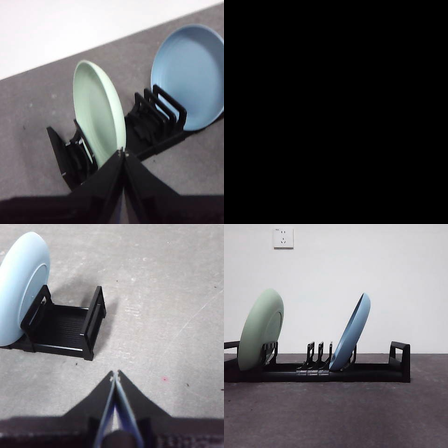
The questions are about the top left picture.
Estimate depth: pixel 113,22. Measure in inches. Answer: ~30 in
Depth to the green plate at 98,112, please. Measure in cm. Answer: ~40 cm
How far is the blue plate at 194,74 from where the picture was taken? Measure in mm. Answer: ~415 mm
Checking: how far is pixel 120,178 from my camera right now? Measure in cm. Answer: ~11 cm
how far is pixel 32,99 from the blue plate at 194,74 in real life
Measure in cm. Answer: ~44 cm
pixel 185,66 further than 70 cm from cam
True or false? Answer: False
